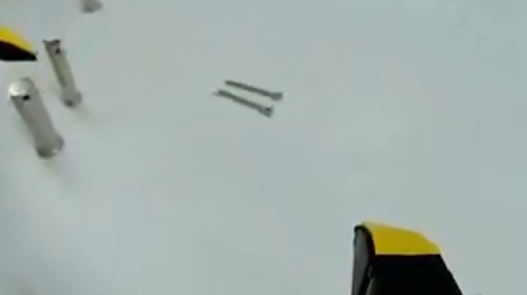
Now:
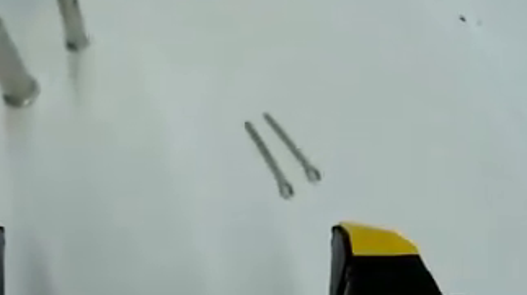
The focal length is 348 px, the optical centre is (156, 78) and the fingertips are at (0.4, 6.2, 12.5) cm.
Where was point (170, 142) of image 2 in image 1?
[176, 123]
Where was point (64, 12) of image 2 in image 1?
[60, 76]
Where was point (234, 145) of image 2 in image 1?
[216, 106]
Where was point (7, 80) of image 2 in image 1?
[39, 135]
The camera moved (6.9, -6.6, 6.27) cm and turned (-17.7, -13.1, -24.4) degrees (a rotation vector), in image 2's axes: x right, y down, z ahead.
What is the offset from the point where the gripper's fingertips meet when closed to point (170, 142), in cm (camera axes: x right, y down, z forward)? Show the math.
Match in image 1: (176, 123)
Lens distortion: small
With the camera's turn undone = (176, 123) rotated by (17.7, 13.1, 24.4) degrees = (258, 39)
Shift in y = 39 - 142 = -103 px
Pixels from centre = 39 - 78 = -39 px
Depth = (focal length * move down - pixels from centre * move ahead) / shift = (348 * (-6.6) - (-39) * 6.27) / (-103) = (-2296.8 - (-244.53)) / (-103) = -2052.27 / (-103) = 19.9 cm
Right of the camera = (x - centre x) * depth / focal length = (170 - 156) * 19.9 / 348 = 0.8 cm
Down from the camera = (y - centre y) * depth / focal length = (142 - 78) * 19.9 / 348 = 3.7 cm
Offset = (right, down, depth) - fingertips = (0.8, 3.7, 19.9) - (0.4, 6.2, 12.5) = (0.4, -2.5, 7.4) cm
Between the fingers? no
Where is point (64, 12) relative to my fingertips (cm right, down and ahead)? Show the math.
Match in image 1: (60, 76)
Lens distortion: small
With the camera's turn undone = (60, 76) rotated by (17.7, 13.1, 24.4) degrees = (170, -55)
Shift in x = 170 - 64 = 106 px
Pixels from centre = 170 - 156 = 14 px
Depth = (focal length * move right - pixels from centre * move ahead) / shift = (348 * 6.9 - 14 * 6.27) / 106 = (2401.2 - 87.78) / 106 = 2313.42 / 106 = 21.8 cm
Right of the camera: about -6.0 cm
Down from the camera: about -4.3 cm
Offset = (right, down, depth) - fingertips = (-6.0, -4.3, 21.8) - (0.4, 6.2, 12.5) = (-6.4, -10.5, 9.3) cm
Between the fingers? no
